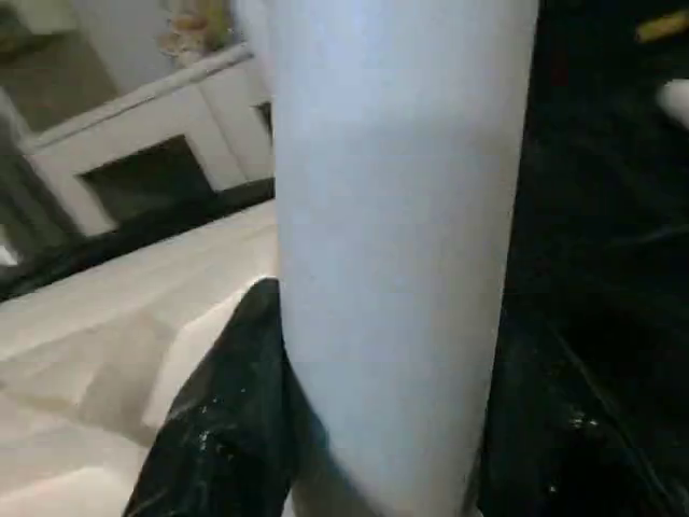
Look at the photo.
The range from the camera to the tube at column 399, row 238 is 6.1 centimeters.
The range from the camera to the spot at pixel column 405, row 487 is 7.3 centimeters.
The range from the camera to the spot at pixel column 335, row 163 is 6.0 centimeters.
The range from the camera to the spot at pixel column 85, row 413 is 25.7 centimeters.
